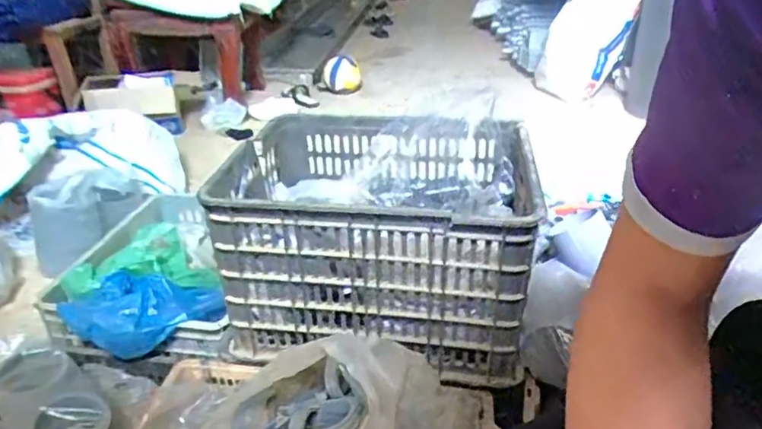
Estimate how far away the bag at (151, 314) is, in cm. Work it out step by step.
Endpoints: (96, 346), (217, 287)
Physical span ≈ 22.9 cm
Apparent span = √((217 - 96)² + (346 - 287)²) = 135 px
Focal length ≈ 560 px
Distance from the camera = focal length · physical span / apparent span = 560 · 22.9 / 135 = 95.0 cm
